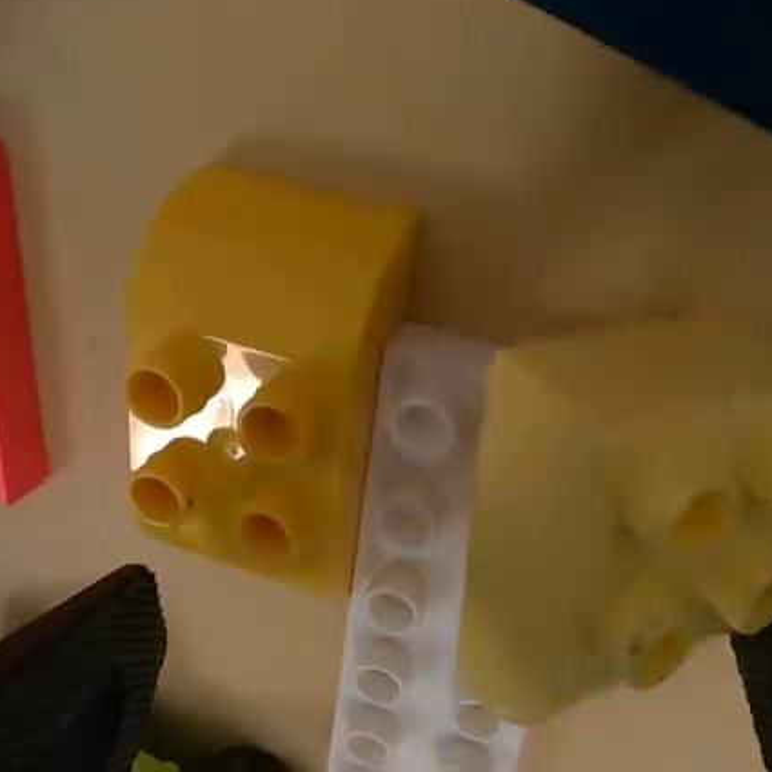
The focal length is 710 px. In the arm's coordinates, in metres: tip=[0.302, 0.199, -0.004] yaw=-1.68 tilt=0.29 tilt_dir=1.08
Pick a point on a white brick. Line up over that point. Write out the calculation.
White brick: at (415, 527)
Going straight down, the gripper lands at: (461, 571)
Error right in the picture ~ -0.006 m
Error up in the picture ~ 0.006 m
Picture right, in the arm's axes = (cos(yaw), sin(yaw)) = (cos(-1.68), sin(-1.68)) = (-0.109, -0.994)
Picture up, in the arm's axes = (-sin(yaw), cos(yaw)) = (0.994, -0.109)
Move = error right * picture right + error up * picture up = -0.006 * (-0.109, -0.994) + 0.006 * (0.994, -0.109) = (0.007, 0.005) m
Target = tip + move = (0.302, 0.199) + (0.007, 0.005) = (0.309, 0.204) m
Distance to move = sqrt(0.007**2 + 0.005**2) = 0.009 m
Lined up already (within 0.02 m)? 0.009 < 0.02, so yes
